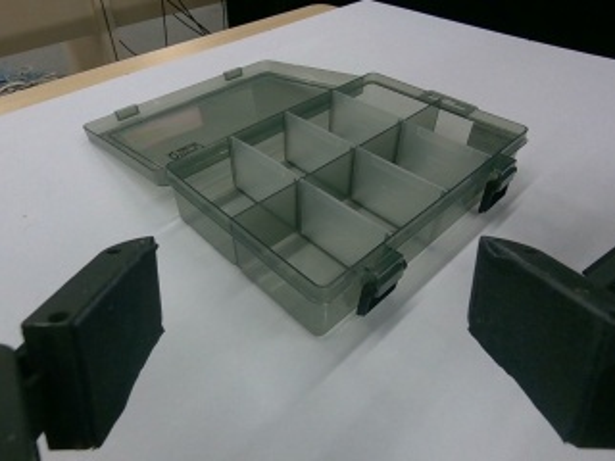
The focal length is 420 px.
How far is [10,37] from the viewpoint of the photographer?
1.217m

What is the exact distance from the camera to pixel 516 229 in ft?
0.890

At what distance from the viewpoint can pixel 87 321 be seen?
0.065 meters

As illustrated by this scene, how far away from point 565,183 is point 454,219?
0.357ft

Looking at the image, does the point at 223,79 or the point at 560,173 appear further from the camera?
the point at 223,79

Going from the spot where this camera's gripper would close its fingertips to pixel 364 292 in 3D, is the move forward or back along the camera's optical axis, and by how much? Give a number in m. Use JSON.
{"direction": "forward", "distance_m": 0.087}

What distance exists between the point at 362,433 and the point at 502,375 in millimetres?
72

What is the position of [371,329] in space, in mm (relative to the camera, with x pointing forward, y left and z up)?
(211, -32, -50)

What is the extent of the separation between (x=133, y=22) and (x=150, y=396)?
5.298 feet

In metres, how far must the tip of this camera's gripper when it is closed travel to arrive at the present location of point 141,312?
0.048

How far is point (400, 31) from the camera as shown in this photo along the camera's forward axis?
0.540 meters

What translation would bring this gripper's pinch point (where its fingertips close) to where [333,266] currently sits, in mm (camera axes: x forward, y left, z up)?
(127, -11, -14)

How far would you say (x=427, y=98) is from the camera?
316mm

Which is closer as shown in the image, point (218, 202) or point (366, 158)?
point (366, 158)

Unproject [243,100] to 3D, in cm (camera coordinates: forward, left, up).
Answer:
(37.9, 6.0, 11.9)

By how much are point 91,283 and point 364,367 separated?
0.489 feet

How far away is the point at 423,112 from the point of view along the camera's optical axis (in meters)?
0.296

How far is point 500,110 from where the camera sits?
0.389 metres

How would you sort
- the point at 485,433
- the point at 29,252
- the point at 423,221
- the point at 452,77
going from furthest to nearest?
the point at 452,77 → the point at 29,252 → the point at 423,221 → the point at 485,433

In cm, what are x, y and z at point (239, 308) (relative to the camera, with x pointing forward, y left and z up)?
(21.7, 3.6, -4.1)

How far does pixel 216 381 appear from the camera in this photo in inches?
7.36

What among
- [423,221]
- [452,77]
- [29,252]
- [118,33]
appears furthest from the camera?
[118,33]

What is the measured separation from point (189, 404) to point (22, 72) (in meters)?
2.252

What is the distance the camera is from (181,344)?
20.0cm

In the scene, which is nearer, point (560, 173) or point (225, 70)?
point (560, 173)

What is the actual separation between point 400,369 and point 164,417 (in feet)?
0.353

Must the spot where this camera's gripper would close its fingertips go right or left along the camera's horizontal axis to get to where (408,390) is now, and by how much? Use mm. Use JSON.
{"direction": "right", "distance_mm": 41}
